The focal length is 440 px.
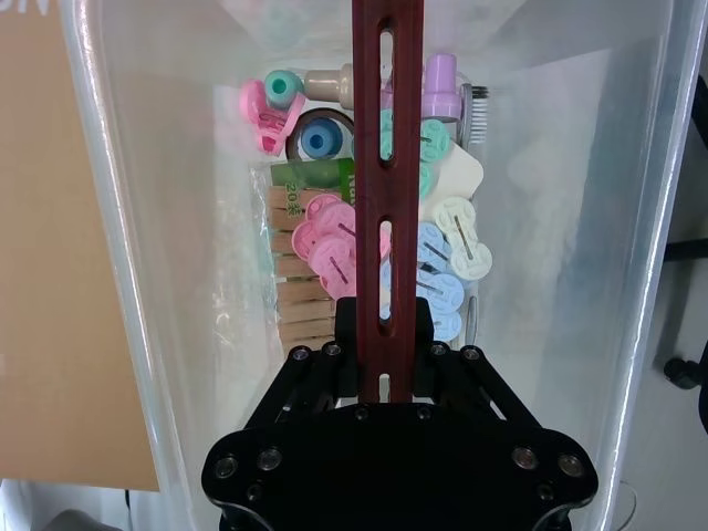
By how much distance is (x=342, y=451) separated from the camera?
0.369ft

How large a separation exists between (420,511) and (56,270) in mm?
451

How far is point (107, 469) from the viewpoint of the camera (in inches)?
19.02

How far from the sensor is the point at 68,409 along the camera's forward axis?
0.465 m

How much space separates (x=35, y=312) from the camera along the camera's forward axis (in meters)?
0.436

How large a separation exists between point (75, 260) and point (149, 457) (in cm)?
22.9

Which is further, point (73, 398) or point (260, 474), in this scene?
point (73, 398)

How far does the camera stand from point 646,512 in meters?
1.117

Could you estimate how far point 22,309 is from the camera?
1.427 feet

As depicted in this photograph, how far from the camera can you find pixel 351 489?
0.103 meters

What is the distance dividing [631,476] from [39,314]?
130.2cm

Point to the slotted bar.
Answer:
(387,166)

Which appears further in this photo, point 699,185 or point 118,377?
point 699,185

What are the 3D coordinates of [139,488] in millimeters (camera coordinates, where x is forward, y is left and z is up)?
(487, 240, -252)

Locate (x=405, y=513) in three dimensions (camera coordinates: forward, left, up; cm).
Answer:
(9.8, -1.2, -5.6)

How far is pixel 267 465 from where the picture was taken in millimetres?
109

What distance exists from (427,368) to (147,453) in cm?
44.4

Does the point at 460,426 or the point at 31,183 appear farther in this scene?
the point at 31,183
